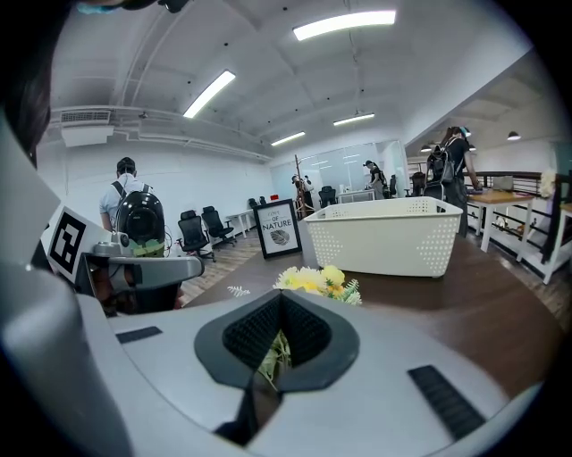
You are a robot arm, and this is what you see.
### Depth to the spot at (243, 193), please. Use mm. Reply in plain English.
The spot at (243, 193) is at a depth of 4705 millimeters.

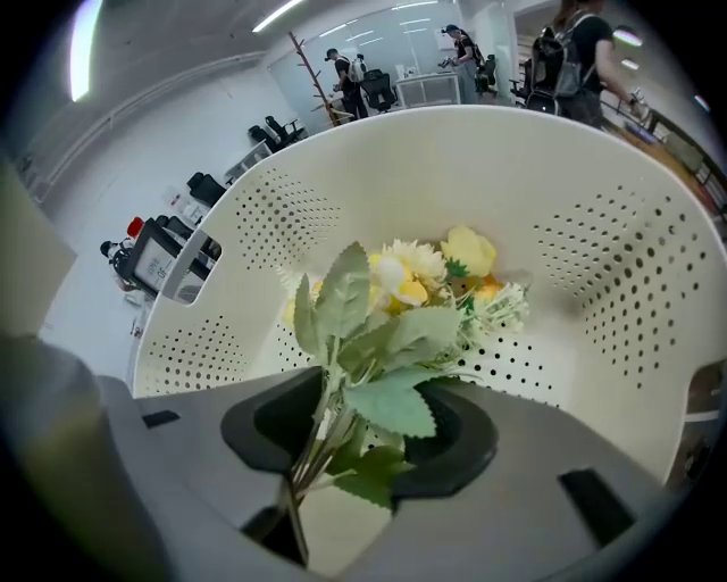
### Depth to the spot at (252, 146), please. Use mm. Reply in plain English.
The spot at (252, 146) is at a depth of 2796 millimeters.

